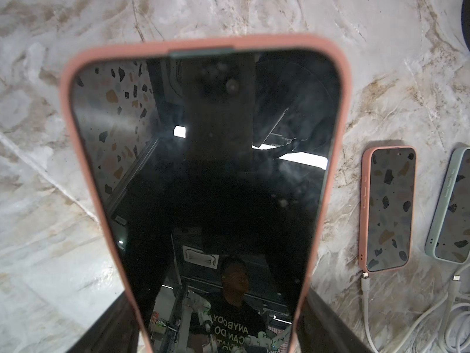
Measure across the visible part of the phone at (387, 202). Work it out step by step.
Physical size: about 14.7 cm
Edge pixels: (384, 270), (390, 146)
Apparent size = sqrt((390 - 384)^2 + (270 - 146)^2) = 124 px
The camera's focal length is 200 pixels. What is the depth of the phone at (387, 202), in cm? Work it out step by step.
Depth = focal length * physical size / apparent size = 200 * 14.7 / 124 = 23.7 cm
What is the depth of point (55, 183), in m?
0.17
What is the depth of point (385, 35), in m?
0.24
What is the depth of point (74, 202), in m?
0.18
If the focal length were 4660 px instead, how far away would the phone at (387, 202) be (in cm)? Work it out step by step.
Depth = focal length * physical size / apparent size = 4660 * 14.7 / 124 = 552.4 cm
